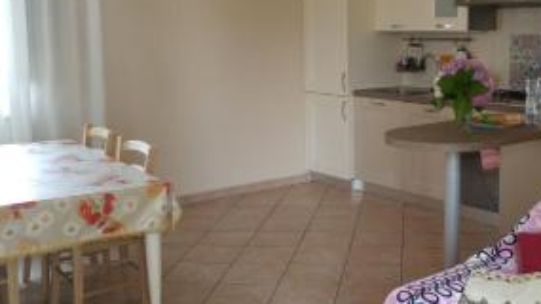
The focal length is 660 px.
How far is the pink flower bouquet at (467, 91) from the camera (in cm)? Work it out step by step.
Opposite edges: (462, 53), (462, 122)
True size ≈ 33.1 cm
Size in pixels = 122 − 53 = 69 px
Distance from the camera = focal length × true size / size in pixels = 660 × 33.1 / 69 = 316.6 cm
